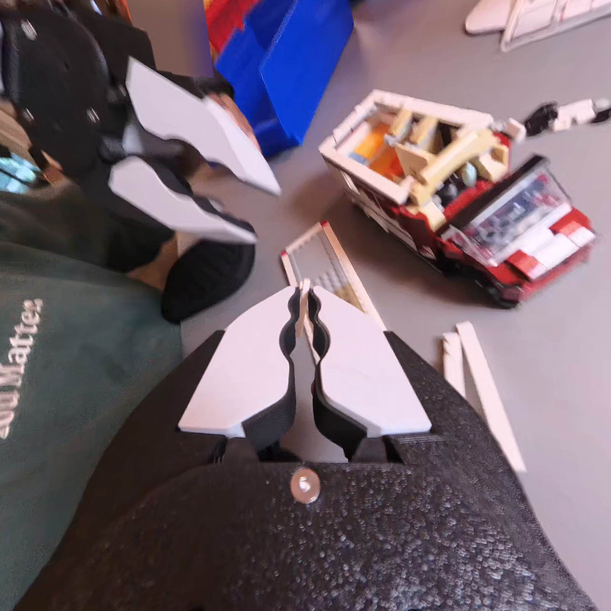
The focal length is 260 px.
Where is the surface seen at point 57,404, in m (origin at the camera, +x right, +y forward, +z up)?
(-0.206, 0.213, -0.082)

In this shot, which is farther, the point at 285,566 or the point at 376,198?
the point at 376,198

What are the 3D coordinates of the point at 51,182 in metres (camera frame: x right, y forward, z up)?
(-2.509, 2.528, 1.216)

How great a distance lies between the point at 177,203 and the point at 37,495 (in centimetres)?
22.2

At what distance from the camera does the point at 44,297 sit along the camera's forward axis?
25.1 centimetres

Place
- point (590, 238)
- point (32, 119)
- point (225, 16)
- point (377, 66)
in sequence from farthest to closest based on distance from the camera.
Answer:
point (225, 16)
point (377, 66)
point (32, 119)
point (590, 238)

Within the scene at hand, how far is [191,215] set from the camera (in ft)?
0.520

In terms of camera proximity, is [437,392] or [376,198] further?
[376,198]

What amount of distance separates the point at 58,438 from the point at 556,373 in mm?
339

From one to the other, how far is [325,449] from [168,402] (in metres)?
0.150

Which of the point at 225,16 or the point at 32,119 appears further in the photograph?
the point at 225,16

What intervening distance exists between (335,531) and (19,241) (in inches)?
16.73

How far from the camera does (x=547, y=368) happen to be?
137mm

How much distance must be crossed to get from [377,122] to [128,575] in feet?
0.928

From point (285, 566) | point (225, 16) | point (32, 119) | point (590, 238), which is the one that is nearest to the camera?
point (285, 566)

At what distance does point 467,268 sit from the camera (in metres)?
0.161

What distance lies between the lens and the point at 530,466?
127 mm

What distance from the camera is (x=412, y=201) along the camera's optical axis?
0.156 m

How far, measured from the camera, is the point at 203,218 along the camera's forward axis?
158mm

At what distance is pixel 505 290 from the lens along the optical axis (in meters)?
0.143

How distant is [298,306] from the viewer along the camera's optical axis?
4.69 inches

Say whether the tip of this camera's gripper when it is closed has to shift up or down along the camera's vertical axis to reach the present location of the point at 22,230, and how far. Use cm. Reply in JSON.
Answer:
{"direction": "up", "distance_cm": 7.8}

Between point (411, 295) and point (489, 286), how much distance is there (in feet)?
0.168

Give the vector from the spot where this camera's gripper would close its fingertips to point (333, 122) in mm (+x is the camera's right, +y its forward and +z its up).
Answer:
(39, 211, 244)

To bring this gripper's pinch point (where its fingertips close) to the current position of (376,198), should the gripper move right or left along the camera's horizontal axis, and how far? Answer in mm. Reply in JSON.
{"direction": "right", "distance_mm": 51}

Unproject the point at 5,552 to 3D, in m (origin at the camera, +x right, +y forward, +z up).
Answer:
(-0.185, 0.158, -0.152)

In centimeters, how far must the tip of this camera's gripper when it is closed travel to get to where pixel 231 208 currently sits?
34.1
